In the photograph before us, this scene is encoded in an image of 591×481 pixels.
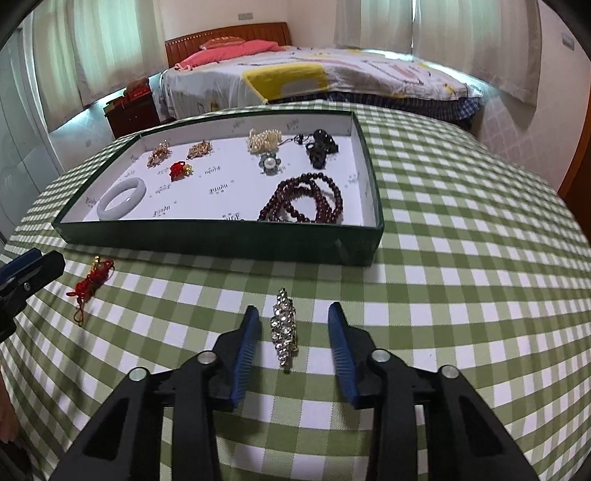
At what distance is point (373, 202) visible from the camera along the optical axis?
14.8 cm

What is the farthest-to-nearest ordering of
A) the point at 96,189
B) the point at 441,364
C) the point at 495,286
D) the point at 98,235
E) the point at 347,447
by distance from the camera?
the point at 96,189 > the point at 98,235 > the point at 495,286 > the point at 441,364 > the point at 347,447

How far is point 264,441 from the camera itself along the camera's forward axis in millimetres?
81

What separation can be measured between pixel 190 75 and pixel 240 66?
0.428 m

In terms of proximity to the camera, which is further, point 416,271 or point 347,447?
point 416,271

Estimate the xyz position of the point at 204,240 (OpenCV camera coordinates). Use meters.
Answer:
(-0.058, -0.001, 0.145)

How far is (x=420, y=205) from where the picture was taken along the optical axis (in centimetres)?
18.8

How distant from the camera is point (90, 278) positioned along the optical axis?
13.8 centimetres

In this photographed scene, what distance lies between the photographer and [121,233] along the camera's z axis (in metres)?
0.151

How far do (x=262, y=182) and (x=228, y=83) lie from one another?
1.457ft

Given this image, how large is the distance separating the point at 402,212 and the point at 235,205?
0.139 metres

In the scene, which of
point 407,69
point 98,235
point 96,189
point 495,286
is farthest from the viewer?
point 407,69

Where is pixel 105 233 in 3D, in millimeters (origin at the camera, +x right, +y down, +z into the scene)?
(-162, -8, 156)

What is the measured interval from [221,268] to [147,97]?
2.174 metres

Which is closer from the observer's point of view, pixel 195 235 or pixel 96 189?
pixel 195 235

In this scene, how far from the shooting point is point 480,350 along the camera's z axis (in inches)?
3.90

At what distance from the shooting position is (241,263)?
0.154m

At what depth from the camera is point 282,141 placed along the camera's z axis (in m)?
0.274

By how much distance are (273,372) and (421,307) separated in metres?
0.093

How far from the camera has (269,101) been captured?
1.567 ft

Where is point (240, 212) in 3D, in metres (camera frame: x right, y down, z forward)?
(-0.044, -0.023, 0.188)

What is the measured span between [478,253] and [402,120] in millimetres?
353
